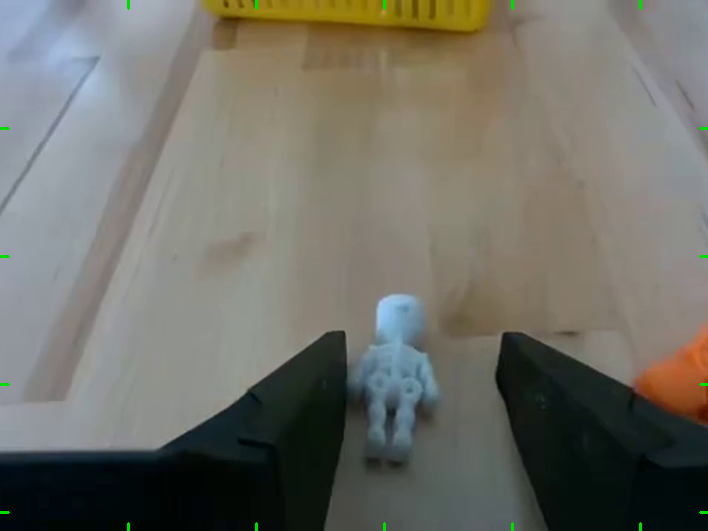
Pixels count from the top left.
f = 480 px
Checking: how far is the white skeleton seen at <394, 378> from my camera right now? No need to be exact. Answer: 0.10 m
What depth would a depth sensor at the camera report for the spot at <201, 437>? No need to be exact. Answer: 0.06 m
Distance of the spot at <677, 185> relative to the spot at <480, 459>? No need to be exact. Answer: 0.10 m
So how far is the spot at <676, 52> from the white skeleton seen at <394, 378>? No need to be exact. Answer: 0.18 m
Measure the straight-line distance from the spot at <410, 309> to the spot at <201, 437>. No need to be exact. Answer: 0.06 m
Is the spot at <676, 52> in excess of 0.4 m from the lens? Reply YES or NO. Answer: NO
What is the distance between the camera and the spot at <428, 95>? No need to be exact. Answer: 0.17 m
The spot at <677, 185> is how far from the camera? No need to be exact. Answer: 0.14 m
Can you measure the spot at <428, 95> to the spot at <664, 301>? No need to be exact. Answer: 0.11 m
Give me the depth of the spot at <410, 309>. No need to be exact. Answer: 0.11 m
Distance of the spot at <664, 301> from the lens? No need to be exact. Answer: 0.11 m
